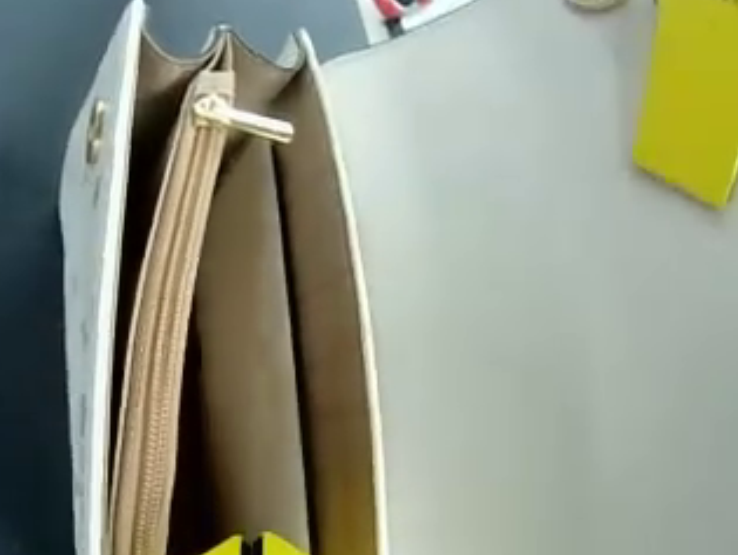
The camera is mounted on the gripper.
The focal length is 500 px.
- Find the distance between the surface at (535, 155) and the camera. I need it in meters. Reply in plain English.
- Looking through the camera, the surface at (535, 155) is about 0.106 metres away.
- What's the spatial distance between the surface at (535, 155) and the surface at (558, 122)? I need it in meters. Reply in plain English.
- Between the surface at (535, 155) and the surface at (558, 122), the distance is 0.010 metres.
- I'd like to know the distance between the surface at (549, 66) and the surface at (19, 118). I need it in meters. Reply in plain English.
- A straight line from the surface at (549, 66) to the surface at (19, 118) would be 0.200 metres long.
